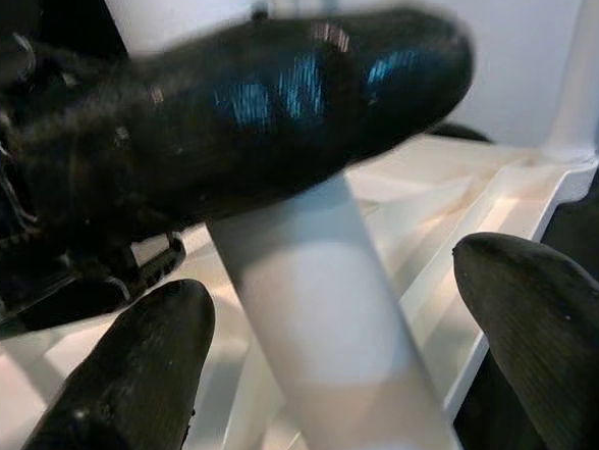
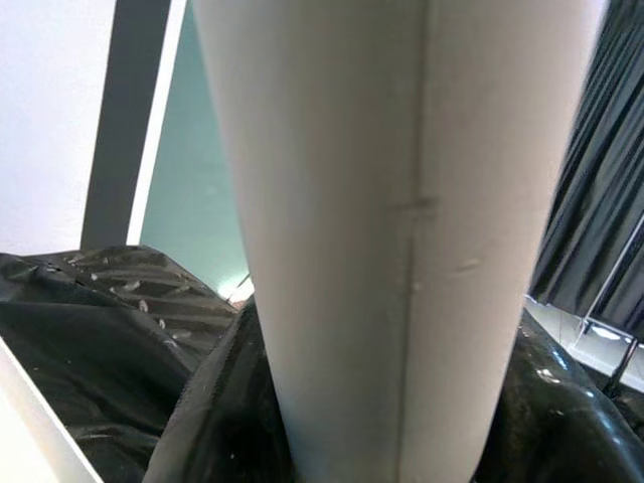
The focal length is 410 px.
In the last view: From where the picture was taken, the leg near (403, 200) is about 5.0 cm away.
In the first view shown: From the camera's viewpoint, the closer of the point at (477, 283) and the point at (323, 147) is the point at (323, 147).
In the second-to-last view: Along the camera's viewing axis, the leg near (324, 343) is 8.5 cm out.
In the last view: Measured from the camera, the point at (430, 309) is 5.7 cm away.
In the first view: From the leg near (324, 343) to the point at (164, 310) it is 3.3 cm.
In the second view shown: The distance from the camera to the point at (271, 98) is 5.1 cm.
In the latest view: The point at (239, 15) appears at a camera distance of 4.7 cm.
